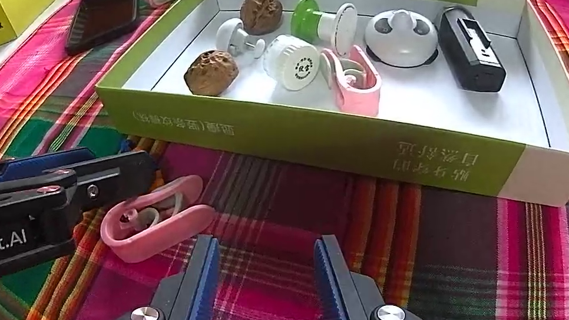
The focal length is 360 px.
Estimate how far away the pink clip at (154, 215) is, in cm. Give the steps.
Physical span ≈ 2.5 cm
Opposite edges: (145, 194), (168, 248)
Apparent span = √((168 − 145)² + (248 − 194)²) = 59 px
Depth = focal length × physical span ÷ apparent span = 360 × 2.5 ÷ 59 = 15.3 cm
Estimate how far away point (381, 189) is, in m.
0.150
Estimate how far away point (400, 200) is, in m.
0.145
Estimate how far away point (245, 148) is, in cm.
16.9
